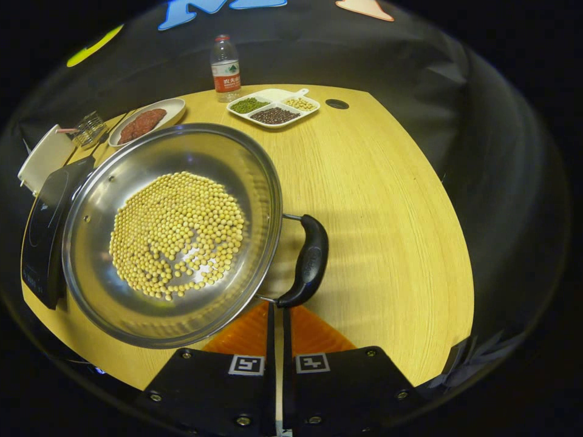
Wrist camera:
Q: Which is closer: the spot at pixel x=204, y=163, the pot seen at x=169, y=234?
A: The pot seen at x=169, y=234
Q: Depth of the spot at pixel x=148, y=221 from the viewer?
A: Approx. 19.6 centimeters
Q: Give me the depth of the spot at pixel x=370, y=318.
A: Approx. 16.0 centimeters
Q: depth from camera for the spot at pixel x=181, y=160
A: Approx. 22.0 centimeters
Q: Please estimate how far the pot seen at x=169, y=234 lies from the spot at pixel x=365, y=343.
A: Approx. 25.1 centimeters
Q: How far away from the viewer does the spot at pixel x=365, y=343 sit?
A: Approx. 14.6 centimeters
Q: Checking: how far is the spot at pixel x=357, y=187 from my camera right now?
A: Approx. 24.2 centimeters
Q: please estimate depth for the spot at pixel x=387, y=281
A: Approx. 18.0 centimeters
